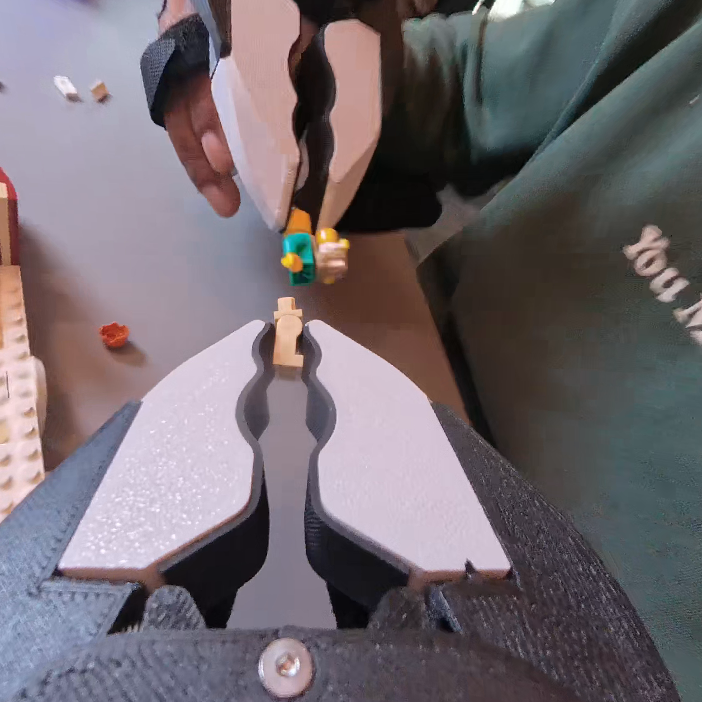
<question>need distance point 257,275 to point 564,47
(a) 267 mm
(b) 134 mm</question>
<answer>(a)</answer>
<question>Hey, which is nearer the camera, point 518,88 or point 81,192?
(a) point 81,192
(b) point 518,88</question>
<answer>(a)</answer>
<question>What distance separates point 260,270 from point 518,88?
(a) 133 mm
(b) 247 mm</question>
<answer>(b)</answer>
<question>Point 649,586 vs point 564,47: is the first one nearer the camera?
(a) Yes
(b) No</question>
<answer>(a)</answer>
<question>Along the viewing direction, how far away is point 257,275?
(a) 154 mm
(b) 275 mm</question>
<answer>(b)</answer>
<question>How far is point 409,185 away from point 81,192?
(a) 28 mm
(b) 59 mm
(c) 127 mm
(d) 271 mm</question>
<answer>(d)</answer>
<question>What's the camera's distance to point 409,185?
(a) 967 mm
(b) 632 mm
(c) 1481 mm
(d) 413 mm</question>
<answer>(d)</answer>
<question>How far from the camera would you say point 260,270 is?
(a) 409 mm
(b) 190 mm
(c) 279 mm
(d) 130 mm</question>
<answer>(c)</answer>
